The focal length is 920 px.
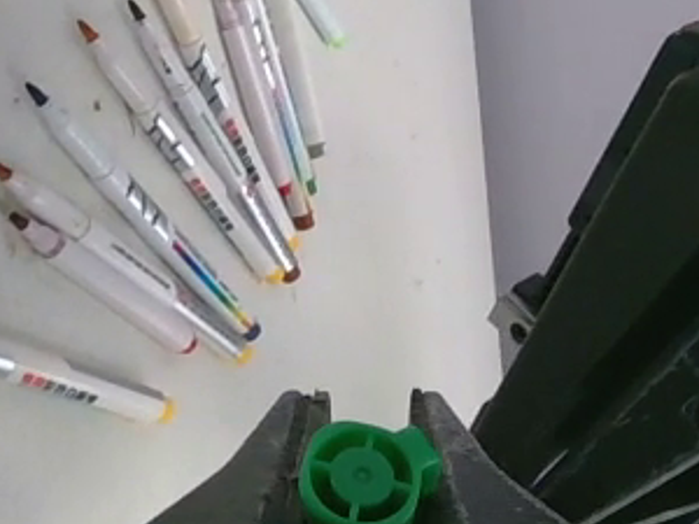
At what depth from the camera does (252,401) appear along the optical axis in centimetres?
35.6

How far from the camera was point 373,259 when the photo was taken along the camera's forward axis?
49.2cm

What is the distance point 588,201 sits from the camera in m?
0.183

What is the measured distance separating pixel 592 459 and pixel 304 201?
252 mm

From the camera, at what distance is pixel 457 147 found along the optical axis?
673 millimetres

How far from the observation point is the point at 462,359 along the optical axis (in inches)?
25.15

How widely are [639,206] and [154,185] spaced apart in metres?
0.190

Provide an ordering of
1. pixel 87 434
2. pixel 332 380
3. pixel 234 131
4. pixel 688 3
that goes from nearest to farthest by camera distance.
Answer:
pixel 87 434 → pixel 234 131 → pixel 332 380 → pixel 688 3

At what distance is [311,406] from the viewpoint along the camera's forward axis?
5.26 inches

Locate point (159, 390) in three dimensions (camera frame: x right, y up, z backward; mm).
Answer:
(-62, -42, -301)

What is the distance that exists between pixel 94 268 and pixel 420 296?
319 mm

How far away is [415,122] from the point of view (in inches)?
23.07

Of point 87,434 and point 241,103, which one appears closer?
point 87,434

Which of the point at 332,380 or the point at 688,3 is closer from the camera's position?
the point at 332,380

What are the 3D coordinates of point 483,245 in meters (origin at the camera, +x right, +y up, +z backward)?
(0.107, 0.012, -0.725)

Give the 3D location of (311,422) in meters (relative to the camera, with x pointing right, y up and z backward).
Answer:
(-0.005, -0.022, -0.125)

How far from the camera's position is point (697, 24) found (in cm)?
16.2

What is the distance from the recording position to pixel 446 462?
4.20 inches

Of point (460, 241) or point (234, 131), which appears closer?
point (234, 131)

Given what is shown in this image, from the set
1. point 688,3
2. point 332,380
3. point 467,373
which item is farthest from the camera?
point 688,3

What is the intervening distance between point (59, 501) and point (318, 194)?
21.5 cm

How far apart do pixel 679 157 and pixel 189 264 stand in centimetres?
18.9

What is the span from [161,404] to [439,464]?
19.5 cm
